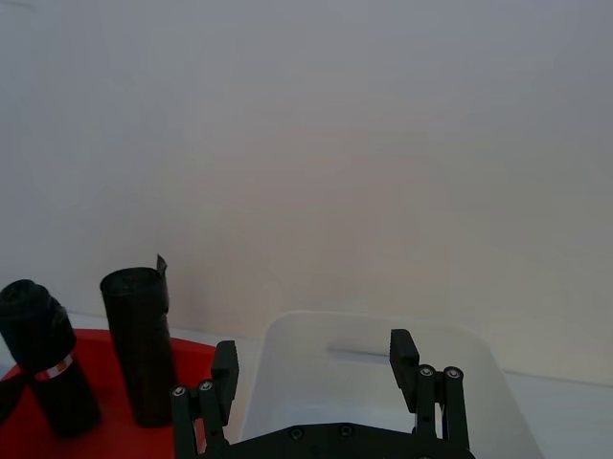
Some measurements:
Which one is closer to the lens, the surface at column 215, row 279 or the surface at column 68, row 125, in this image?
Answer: surface at column 68, row 125
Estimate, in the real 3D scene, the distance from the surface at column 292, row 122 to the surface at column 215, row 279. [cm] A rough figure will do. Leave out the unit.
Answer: 21
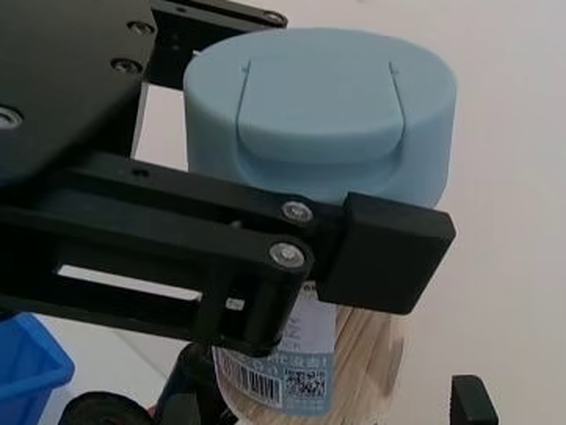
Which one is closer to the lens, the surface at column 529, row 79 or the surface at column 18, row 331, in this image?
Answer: surface at column 529, row 79
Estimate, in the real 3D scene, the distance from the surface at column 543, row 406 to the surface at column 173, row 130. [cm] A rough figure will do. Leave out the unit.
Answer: 37
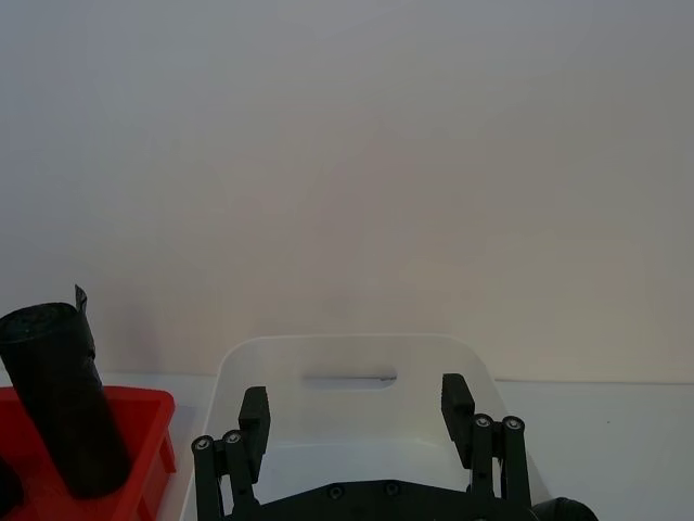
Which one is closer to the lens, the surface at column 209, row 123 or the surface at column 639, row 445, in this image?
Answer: surface at column 209, row 123
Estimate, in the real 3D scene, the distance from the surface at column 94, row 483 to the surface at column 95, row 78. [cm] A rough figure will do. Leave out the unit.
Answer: 30
